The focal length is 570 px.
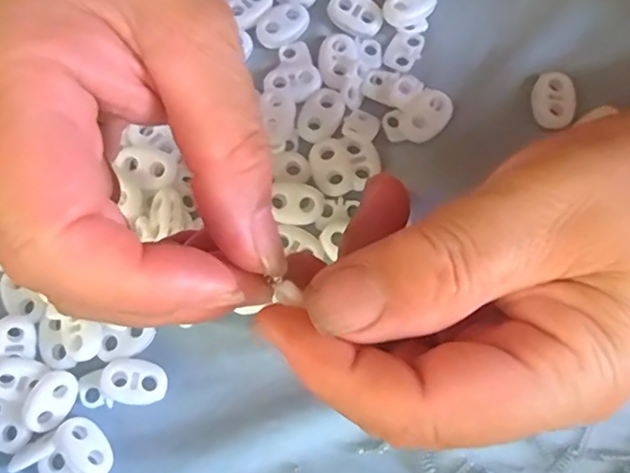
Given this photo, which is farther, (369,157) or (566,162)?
(369,157)

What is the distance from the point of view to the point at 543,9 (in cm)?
24.4

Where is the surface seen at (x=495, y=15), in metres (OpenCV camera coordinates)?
(0.072, -0.089, 0.243)

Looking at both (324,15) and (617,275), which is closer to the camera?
(617,275)

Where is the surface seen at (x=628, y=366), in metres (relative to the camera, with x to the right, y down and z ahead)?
(0.064, 0.027, 0.125)

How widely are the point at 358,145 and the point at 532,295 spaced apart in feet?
0.344

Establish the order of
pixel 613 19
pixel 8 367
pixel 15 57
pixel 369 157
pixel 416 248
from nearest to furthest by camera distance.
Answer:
pixel 15 57 < pixel 416 248 < pixel 8 367 < pixel 369 157 < pixel 613 19

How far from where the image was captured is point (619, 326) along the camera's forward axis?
12.3 cm

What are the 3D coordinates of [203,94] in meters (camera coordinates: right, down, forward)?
(-0.025, -0.031, 0.125)

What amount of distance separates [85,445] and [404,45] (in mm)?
190

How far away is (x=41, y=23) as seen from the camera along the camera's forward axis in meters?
0.105

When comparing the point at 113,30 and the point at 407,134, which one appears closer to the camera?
the point at 113,30

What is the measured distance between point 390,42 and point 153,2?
133 millimetres

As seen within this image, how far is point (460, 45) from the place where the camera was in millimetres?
237

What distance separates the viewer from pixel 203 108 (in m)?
0.125

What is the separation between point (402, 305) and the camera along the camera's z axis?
0.406 feet

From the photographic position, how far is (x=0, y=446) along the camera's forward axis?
0.182 m

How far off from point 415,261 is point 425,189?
4.03 inches

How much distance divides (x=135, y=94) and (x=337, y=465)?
0.139 meters

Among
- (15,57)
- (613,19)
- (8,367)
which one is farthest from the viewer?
(613,19)

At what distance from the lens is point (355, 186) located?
0.707 feet

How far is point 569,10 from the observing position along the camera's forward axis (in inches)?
9.51

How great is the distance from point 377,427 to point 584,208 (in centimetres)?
6.3
